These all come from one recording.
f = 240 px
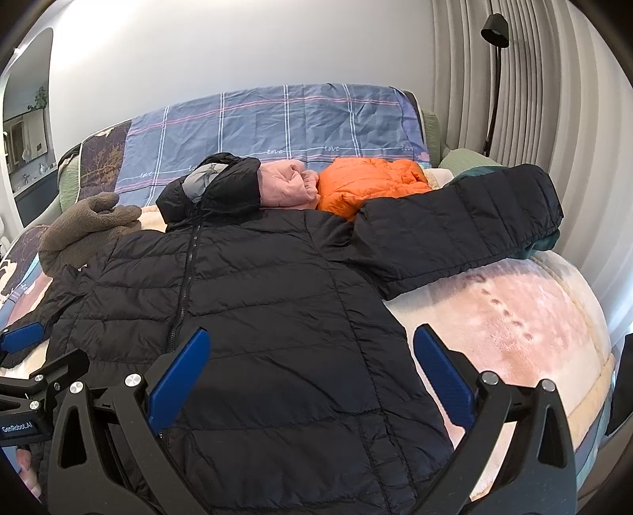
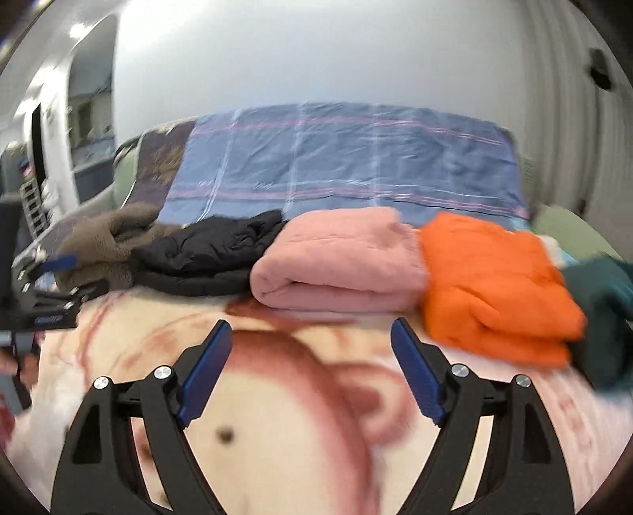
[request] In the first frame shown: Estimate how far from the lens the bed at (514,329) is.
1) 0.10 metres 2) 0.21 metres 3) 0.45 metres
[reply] 2
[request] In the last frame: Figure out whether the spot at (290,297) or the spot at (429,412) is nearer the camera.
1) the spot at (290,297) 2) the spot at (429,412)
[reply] 2
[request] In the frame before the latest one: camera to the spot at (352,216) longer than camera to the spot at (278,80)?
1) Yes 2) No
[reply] 2
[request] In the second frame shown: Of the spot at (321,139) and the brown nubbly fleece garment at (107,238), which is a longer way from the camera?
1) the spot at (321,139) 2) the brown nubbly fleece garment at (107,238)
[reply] 1
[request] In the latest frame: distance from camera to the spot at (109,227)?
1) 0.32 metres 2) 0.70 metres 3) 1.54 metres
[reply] 1
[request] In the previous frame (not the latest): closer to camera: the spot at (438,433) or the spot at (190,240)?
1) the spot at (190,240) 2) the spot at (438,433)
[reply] 2
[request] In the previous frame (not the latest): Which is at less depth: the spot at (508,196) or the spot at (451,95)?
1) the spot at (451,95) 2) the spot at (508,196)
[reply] 2
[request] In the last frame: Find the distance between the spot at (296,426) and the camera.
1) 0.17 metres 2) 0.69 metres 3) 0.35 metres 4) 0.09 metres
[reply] 1
